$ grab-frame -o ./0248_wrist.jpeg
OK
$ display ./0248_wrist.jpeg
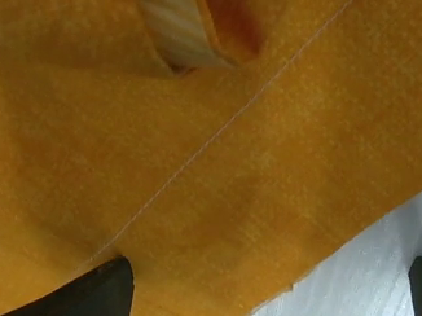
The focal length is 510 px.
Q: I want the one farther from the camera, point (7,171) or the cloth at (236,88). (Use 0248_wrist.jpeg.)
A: point (7,171)
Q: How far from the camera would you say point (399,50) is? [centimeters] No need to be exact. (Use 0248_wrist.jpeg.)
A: 11 centimetres
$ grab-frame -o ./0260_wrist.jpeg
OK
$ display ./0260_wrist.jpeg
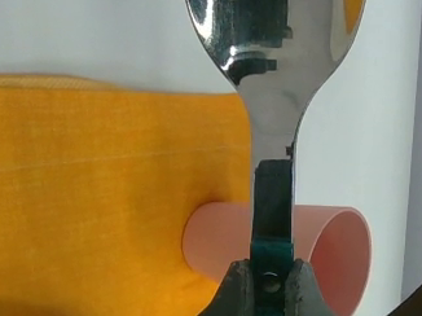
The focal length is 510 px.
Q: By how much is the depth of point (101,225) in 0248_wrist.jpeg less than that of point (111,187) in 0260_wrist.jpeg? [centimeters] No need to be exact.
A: 20 centimetres
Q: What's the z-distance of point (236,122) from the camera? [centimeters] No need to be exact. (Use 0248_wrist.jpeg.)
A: 12 centimetres
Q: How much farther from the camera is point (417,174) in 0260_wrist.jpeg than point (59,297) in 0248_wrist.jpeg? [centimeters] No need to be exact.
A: 61 centimetres
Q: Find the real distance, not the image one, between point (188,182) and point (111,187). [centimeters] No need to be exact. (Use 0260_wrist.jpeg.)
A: 7 centimetres
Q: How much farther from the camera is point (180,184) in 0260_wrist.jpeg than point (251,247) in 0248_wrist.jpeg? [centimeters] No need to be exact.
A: 25 centimetres
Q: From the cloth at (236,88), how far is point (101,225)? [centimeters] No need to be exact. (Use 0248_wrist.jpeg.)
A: 6 centimetres
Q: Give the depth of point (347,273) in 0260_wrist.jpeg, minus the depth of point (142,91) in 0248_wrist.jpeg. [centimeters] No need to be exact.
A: 24 centimetres
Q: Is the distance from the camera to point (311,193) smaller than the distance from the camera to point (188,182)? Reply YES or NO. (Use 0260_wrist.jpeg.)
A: NO
